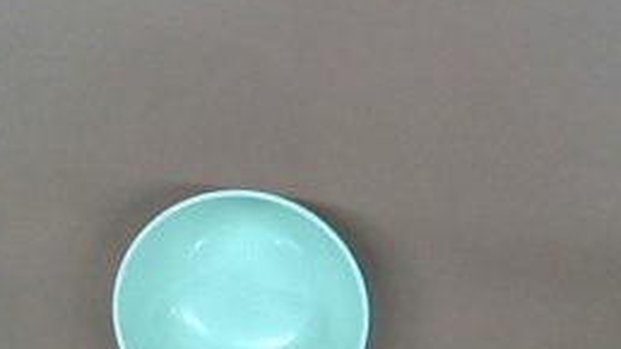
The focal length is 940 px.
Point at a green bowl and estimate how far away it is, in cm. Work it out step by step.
Position in the image: (239, 297)
Endpoints: (114, 312), (367, 312)
Size in the image = 367 − 114 = 253 px
True size ≈ 13.9 cm
Depth = focal length × true size ÷ size in the image = 940 × 13.9 ÷ 253 = 51.6 cm
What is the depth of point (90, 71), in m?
0.521
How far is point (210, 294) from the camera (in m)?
0.542
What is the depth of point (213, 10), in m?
0.511
